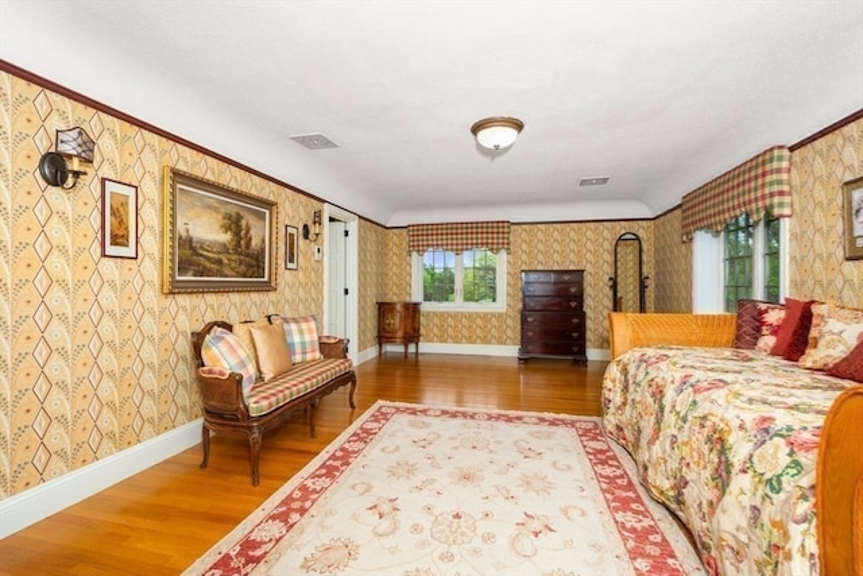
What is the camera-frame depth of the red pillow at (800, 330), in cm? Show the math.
Edge pixels: (800, 302), (796, 361)
True size parallel to the image plane ≈ 36.8 cm
Apparent size = √((800 − 796)² + (361 − 302)²) = 59 px
Focal length ≈ 380 px
Distance from the camera = focal length × true size ÷ apparent size = 380 × 36.8 ÷ 59 = 237.0 cm
